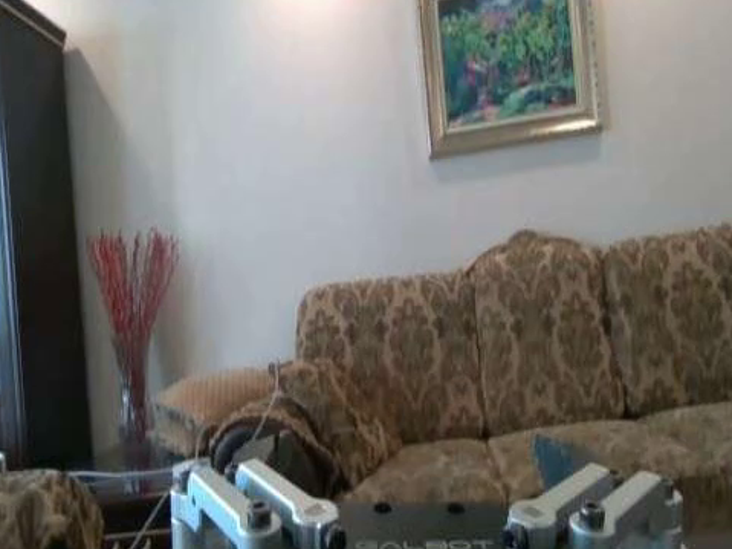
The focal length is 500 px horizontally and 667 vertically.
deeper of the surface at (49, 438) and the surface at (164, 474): The surface at (49, 438).
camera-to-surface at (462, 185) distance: 2.27 metres.
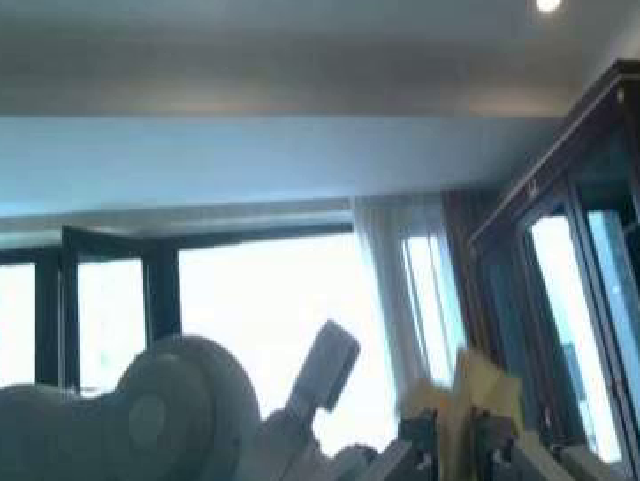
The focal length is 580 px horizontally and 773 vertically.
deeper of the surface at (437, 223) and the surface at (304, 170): The surface at (437, 223).
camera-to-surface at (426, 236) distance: 3.68 metres.
